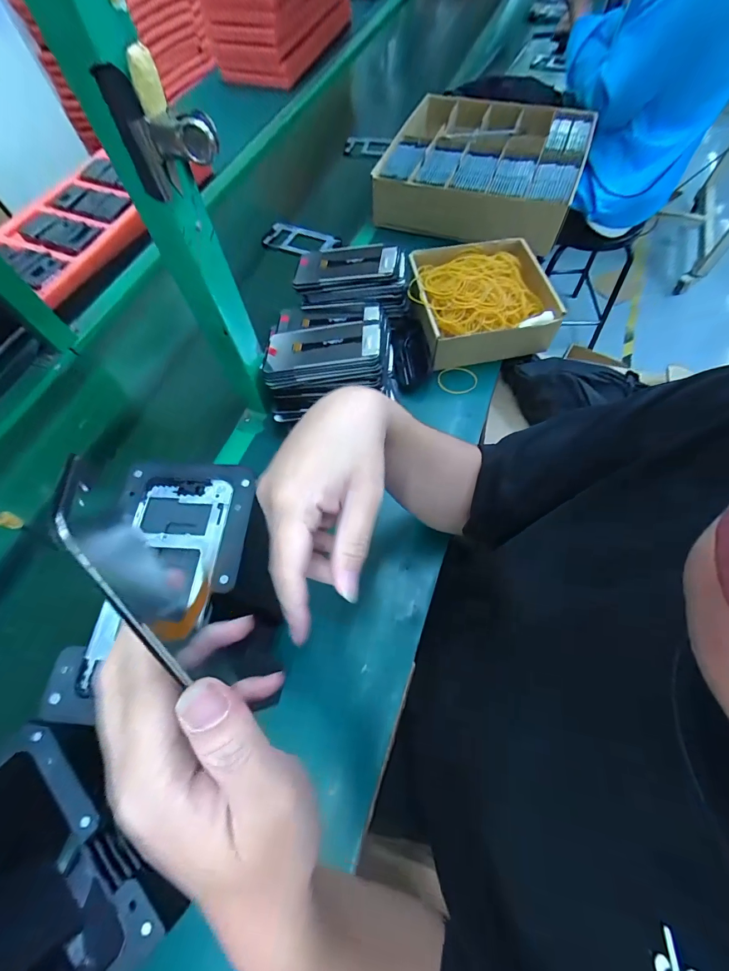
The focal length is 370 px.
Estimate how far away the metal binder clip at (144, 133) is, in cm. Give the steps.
Opposite edges: (106, 63), (169, 200)
Real size ~ 11.0 cm
Size in the image = sqrt((169 - 106)**2 + (200 - 63)**2) = 151 px
Depth = focal length * real size / size in the image = 370 * 11.0 / 151 = 27.0 cm
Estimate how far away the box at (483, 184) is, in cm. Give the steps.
Opposite edges: (378, 160), (574, 194)
Real size ~ 39.3 cm
Size in the image = sqrt((574 - 378)**2 + (194 - 160)**2) = 199 px
Depth = focal length * real size / size in the image = 370 * 39.3 / 199 = 73.1 cm
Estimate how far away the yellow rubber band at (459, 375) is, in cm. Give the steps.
Opposite edges: (437, 384), (478, 379)
Real size ~ 6.4 cm
Size in the image = sqrt((478 - 437)**2 + (384 - 379)**2) = 41 px
Depth = focal length * real size / size in the image = 370 * 6.4 / 41 = 57.8 cm
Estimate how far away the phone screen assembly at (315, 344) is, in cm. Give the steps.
Opposite edges: (266, 354), (381, 339)
Real size ~ 15.3 cm
Size in the image = sqrt((381 - 266)**2 + (354 - 339)**2) = 116 px
Depth = focal length * real size / size in the image = 370 * 15.3 / 116 = 48.8 cm
